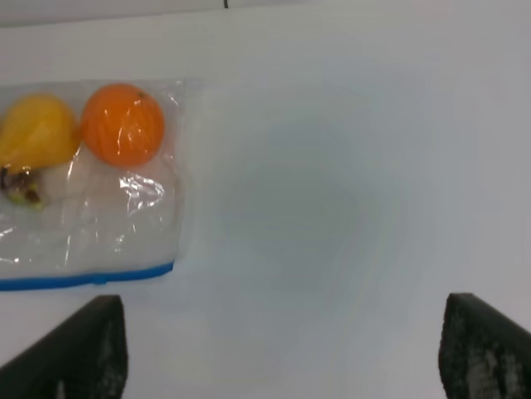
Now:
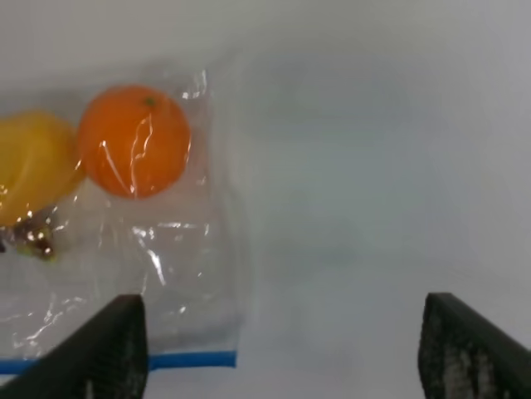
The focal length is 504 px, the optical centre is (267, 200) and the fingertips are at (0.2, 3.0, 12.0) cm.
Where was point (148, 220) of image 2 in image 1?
[122, 184]
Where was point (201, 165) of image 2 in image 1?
[170, 149]
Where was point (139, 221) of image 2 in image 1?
[114, 185]
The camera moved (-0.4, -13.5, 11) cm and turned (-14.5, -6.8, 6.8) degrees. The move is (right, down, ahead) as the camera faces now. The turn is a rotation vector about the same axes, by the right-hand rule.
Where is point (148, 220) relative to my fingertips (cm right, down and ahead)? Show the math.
Same point in image 1: (122, 184)
Lens distortion: small
Corrected for the turn = (122, 184) rotated by (14.5, 6.8, -6.8) degrees = (173, 69)
Parallax in y = 69 - 220 = -151 px
Pixels from centre = 69 - 200 = -131 px
Depth = (focal length * move down - pixels from centre * move ahead) / parallax = (504 * (-13.5) - (-131) * 11) / (-151) = (-6804 - (-1441)) / (-151) = -5363 / (-151) = 35.5 cm
Right of the camera = (x - centre x) * depth / focal length = (148 - 267) * 35.5 / 504 = -8.4 cm
Down from the camera = (y - centre y) * depth / focal length = (220 - 200) * 35.5 / 504 = 1.4 cm
From the fingertips = (right, down, depth) - fingertips = (-8.4, 1.4, 35.5) - (0.2, 3.0, 12.0) = (-8.6, -1.6, 23.5) cm
If I closed now, would that point be between the fingertips? no
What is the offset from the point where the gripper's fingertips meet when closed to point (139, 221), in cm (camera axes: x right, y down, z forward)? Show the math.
Same point in image 1: (114, 185)
Lens distortion: small
Corrected for the turn = (114, 185) rotated by (14.5, 6.8, -6.8) degrees = (165, 71)
Parallax in y = 71 - 221 = -150 px
Pixels from centre = 71 - 200 = -129 px
Depth = (focal length * move down - pixels from centre * move ahead) / parallax = (504 * (-13.5) - (-129) * 11) / (-150) = (-6804 - (-1419)) / (-150) = -5385 / (-150) = 35.9 cm
Right of the camera = (x - centre x) * depth / focal length = (139 - 267) * 35.9 / 504 = -9.1 cm
Down from the camera = (y - centre y) * depth / focal length = (221 - 200) * 35.9 / 504 = 1.5 cm
From the fingertips = (right, down, depth) - fingertips = (-9.1, 1.5, 35.9) - (0.2, 3.0, 12.0) = (-9.3, -1.5, 23.9) cm
If I closed now, would that point be between the fingertips? no
